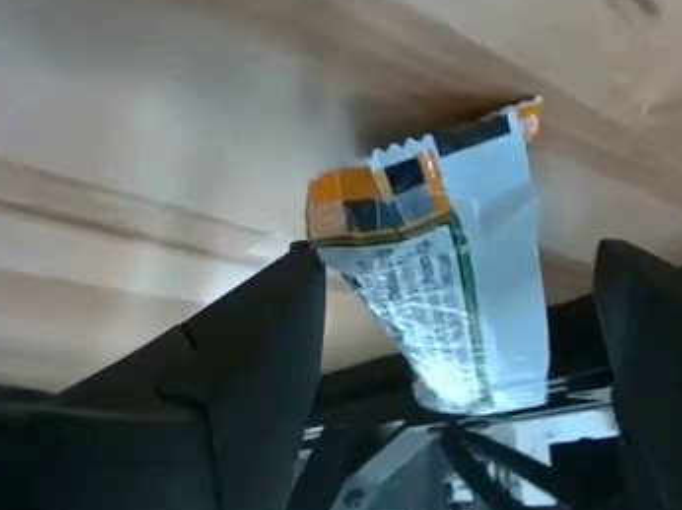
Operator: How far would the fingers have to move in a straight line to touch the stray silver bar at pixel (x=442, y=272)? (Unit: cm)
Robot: 0.7
